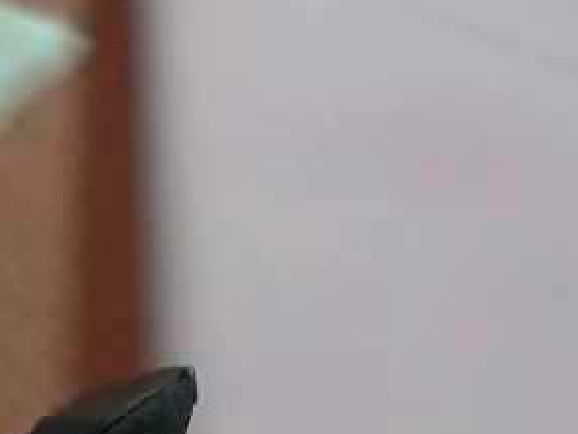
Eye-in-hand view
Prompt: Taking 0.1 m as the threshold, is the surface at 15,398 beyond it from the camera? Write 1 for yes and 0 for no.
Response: 1

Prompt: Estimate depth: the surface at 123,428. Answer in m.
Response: 0.08

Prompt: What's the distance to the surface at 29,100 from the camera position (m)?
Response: 0.23

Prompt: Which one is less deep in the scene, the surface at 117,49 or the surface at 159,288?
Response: surface at 159,288

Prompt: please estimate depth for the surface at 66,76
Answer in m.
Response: 0.24

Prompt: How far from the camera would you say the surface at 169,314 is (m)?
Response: 0.20

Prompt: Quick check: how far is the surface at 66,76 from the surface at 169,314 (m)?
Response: 0.08

